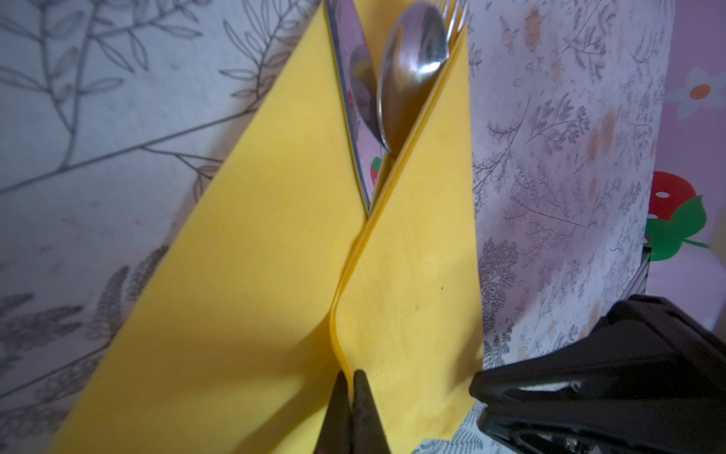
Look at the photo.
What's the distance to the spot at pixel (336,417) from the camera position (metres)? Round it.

Close to 0.07m.

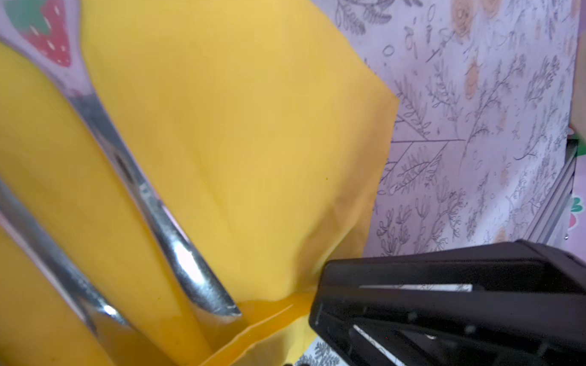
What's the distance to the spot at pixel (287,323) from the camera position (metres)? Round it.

Close to 0.10m.

